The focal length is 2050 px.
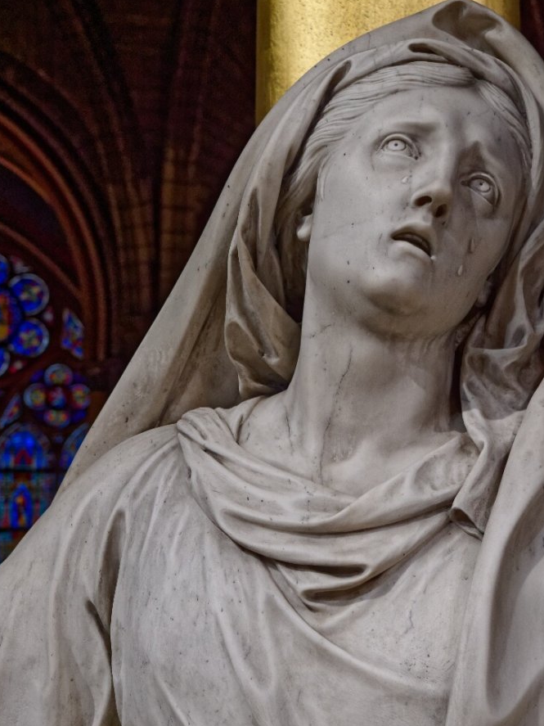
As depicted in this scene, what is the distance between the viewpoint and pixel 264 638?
8.61 ft

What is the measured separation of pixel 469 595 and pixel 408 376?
0.40 m

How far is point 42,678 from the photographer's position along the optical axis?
110 inches

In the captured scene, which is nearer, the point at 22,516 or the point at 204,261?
the point at 204,261

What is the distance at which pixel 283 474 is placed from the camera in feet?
9.05

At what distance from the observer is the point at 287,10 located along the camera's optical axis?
143 inches

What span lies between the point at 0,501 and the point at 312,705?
9.05 m

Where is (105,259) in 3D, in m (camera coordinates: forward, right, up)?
(10.95, -0.89, 0.55)

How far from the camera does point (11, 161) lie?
11511mm

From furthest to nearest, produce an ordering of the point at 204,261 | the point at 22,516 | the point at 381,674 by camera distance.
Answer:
the point at 22,516
the point at 204,261
the point at 381,674

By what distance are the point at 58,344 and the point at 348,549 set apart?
9267 mm

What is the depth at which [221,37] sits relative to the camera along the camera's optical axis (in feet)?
35.1

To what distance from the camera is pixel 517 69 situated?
119 inches

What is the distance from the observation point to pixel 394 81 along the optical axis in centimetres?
293

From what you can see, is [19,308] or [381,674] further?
[19,308]

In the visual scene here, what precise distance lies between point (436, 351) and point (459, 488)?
0.25 metres

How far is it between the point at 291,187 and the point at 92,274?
8.10m

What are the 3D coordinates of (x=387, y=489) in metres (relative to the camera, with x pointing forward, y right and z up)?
(2.69, 0.15, -0.17)

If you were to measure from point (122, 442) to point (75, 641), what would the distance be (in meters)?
0.33

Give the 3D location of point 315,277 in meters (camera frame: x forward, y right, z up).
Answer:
(2.87, 0.06, 0.12)

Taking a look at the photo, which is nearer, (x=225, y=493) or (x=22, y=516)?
(x=225, y=493)

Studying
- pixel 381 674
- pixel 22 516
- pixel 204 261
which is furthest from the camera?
pixel 22 516

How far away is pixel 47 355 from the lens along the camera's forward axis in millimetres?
11811
